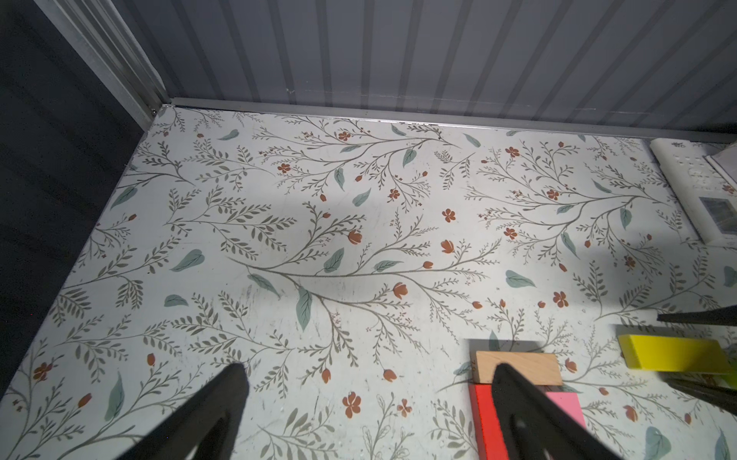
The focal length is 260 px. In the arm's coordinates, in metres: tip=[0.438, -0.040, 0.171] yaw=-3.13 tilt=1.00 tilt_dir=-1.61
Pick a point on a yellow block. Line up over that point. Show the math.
Yellow block: pixel (651, 353)
Going straight down, the gripper lands at: (355, 383)
Gap right in the picture ≈ 0.278 m
Gap up in the picture ≈ 0.022 m
Picture right, in the arm's axes = (cos(yaw), sin(yaw)) = (cos(-3.13), sin(-3.13)) = (-1.000, -0.012)
Picture up, in the arm's axes = (-sin(yaw), cos(yaw)) = (0.012, -1.000)
Move = gap right · picture right + gap up · picture up = 0.278 · (-1.000, -0.012) + 0.022 · (0.012, -1.000) = (-0.278, -0.025) m
New position = tip + move = (0.438, -0.040) + (-0.278, -0.025) = (0.160, -0.065) m
Length of the move = √((-0.278)² + (-0.025)²) = 0.279 m
Lined up before the move (within 0.02 m)? 0.279 ≥ 0.02, so no
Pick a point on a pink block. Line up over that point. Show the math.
Pink block: pixel (566, 400)
Going straight down, the gripper lands at: (355, 383)
Gap right in the picture ≈ 0.180 m
Gap up in the picture ≈ -0.013 m
Picture right, in the arm's axes = (cos(yaw), sin(yaw)) = (cos(-3.13), sin(-3.13)) = (-1.000, -0.012)
Picture up, in the arm's axes = (-sin(yaw), cos(yaw)) = (0.012, -1.000)
Move = gap right · picture right + gap up · picture up = 0.180 · (-1.000, -0.012) + (-0.013) · (0.012, -1.000) = (-0.180, 0.011) m
New position = tip + move = (0.438, -0.040) + (-0.180, 0.011) = (0.258, -0.029) m
Length of the move = √((-0.180)² + 0.011²) = 0.180 m
Lined up before the move (within 0.02 m)? 0.180 ≥ 0.02, so no
